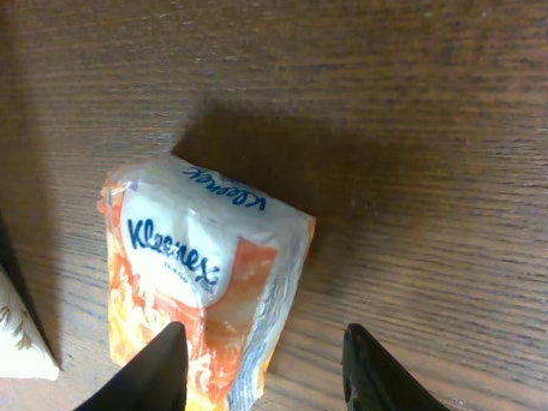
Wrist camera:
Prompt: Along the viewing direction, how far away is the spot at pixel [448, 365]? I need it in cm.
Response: 10.4 centimetres

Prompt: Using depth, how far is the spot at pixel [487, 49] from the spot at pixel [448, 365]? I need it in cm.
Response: 7.8 centimetres

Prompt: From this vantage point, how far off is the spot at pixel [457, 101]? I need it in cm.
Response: 7.9 centimetres

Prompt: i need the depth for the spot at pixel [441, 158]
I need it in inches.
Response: 3.3 inches

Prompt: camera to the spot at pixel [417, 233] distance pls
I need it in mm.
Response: 93 millimetres

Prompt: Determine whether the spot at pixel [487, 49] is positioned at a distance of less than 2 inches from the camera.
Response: no

